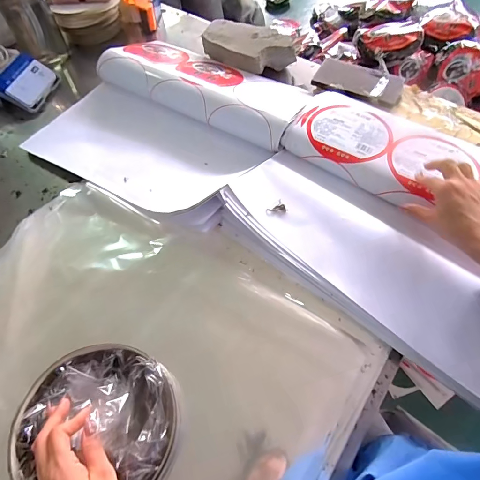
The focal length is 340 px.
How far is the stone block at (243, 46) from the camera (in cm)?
81.6
